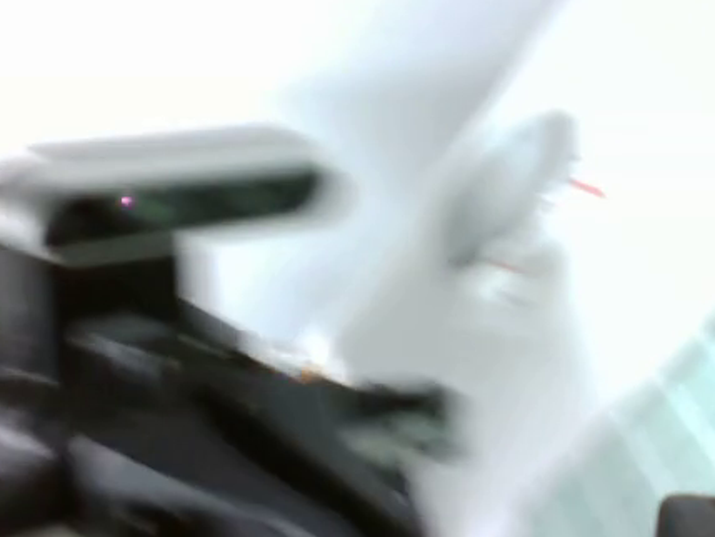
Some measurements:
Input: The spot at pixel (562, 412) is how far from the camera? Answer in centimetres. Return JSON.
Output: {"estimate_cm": 73.9}
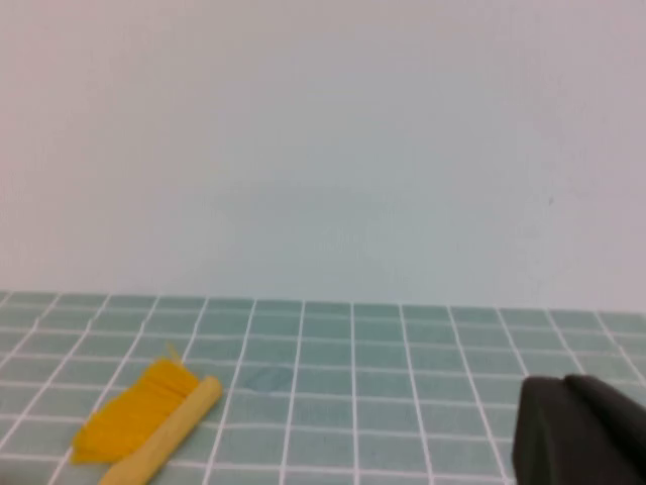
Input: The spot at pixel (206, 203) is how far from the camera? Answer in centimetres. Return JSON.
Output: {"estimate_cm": 56.2}
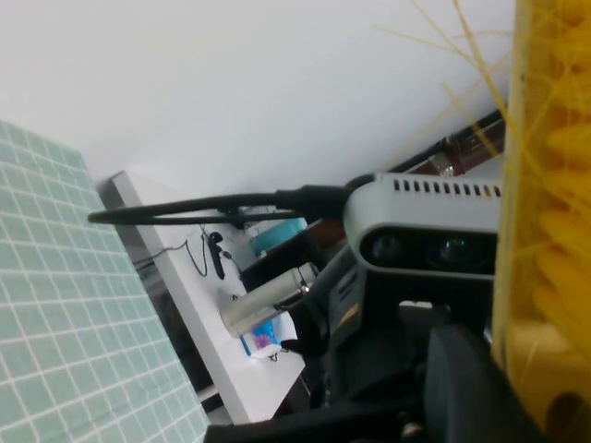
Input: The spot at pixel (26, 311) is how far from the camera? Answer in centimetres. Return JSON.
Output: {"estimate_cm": 66.3}
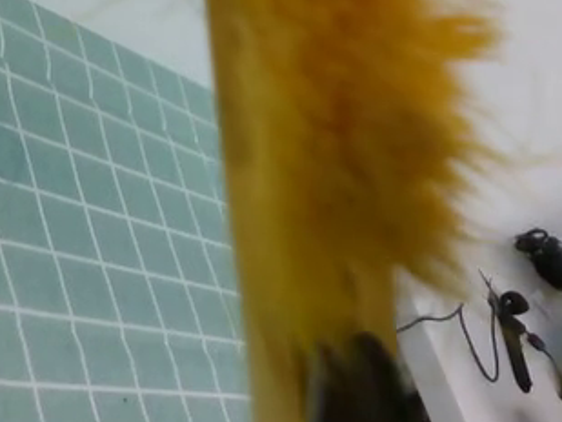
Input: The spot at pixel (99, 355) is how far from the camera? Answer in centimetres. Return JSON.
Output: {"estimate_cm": 61.8}
